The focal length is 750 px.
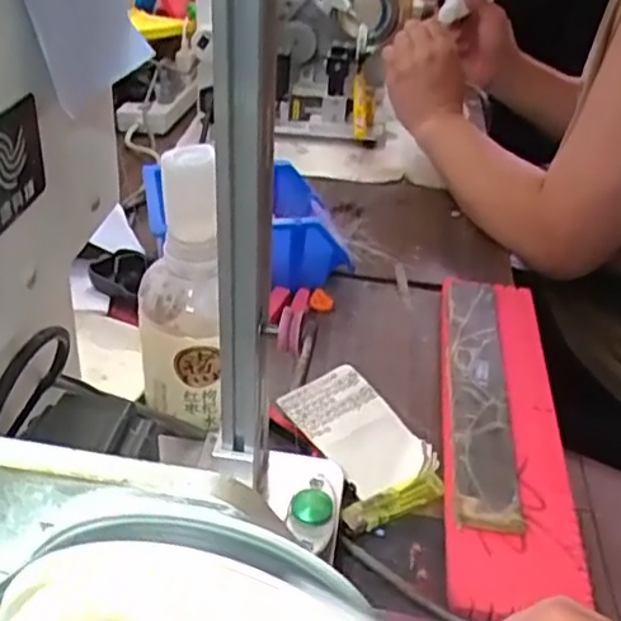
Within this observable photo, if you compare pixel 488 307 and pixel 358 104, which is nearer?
pixel 488 307

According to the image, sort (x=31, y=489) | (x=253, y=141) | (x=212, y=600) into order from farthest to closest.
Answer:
(x=253, y=141)
(x=31, y=489)
(x=212, y=600)

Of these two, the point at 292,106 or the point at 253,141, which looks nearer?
the point at 253,141

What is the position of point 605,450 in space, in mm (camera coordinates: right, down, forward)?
(360, 171, 919)

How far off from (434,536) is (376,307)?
0.757ft

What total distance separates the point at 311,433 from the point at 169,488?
0.983ft

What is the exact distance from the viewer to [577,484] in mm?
1338

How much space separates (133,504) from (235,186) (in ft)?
0.550

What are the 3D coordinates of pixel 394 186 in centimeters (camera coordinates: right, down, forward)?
(9.3, -13.8, 83.2)

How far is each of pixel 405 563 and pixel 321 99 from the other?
0.585m

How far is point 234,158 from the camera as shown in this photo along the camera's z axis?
0.330 m

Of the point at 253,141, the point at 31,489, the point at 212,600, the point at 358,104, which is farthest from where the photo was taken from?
the point at 358,104

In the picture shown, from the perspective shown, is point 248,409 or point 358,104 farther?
point 358,104

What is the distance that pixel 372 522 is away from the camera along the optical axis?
461mm

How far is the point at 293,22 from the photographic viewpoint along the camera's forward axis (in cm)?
91.0

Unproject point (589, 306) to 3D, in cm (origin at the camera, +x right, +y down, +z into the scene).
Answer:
(29.2, -0.4, 78.8)

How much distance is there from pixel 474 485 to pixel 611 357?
427mm

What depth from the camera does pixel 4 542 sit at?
0.240 m

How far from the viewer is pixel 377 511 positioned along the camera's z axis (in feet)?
1.539

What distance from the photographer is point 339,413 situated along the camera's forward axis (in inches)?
20.78

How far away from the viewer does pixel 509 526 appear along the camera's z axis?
45.9 cm

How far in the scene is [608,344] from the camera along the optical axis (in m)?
0.821

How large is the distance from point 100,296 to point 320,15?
18.40 inches
